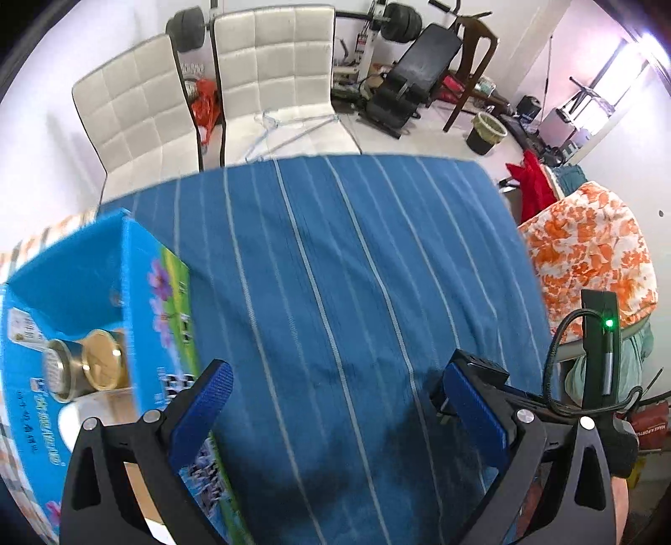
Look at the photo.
What's the as-the-crow-flies distance from the spot at pixel column 222, row 96 to the bin at column 487, row 134 in mm? Use a full sentence. Answer: The distance separating the spot at pixel column 222, row 96 and the bin at column 487, row 134 is roughly 1592 mm.
In this picture, how far from the camera is the spot at pixel column 379, row 382 in mm? Use a full sentence. Answer: The distance between the lens and the spot at pixel column 379, row 382 is 234 mm.
Could you estimate how much farther the bin at column 487, row 134 is from the camera than the spot at pixel column 271, row 338 in mm? Use a full sentence. Answer: The front-to-back separation from the spot at pixel column 271, row 338 back to the bin at column 487, row 134 is 1061 mm.
Looking at this photo, what's the depth of the spot at pixel column 222, row 96 in mm? Use a full sentence. Answer: In camera coordinates, the spot at pixel column 222, row 96 has a depth of 625 mm.
Please compute the straight-line distance between the spot at pixel column 379, row 382 and the spot at pixel column 407, row 472. (Unit: mm) Use a full sentence. Answer: A straight line from the spot at pixel column 379, row 382 to the spot at pixel column 407, row 472 would be 108 mm long.
Estimate how far from the lens the spot at pixel column 407, row 472 is. (Unit: mm) Use a full sentence. Answer: The spot at pixel column 407, row 472 appears at a camera distance of 205 mm.
Estimate depth: the spot at pixel column 170, row 331. (Unit: mm) Use a full sentence. Answer: The spot at pixel column 170, row 331 appears at a camera distance of 169 mm.
Please compute the straight-line distance between the spot at pixel column 271, row 338 and the spot at pixel column 170, row 331. (Unit: mm) Use a full sentence. Answer: The 3D distance between the spot at pixel column 271, row 338 and the spot at pixel column 170, row 331 comes to 95 mm.
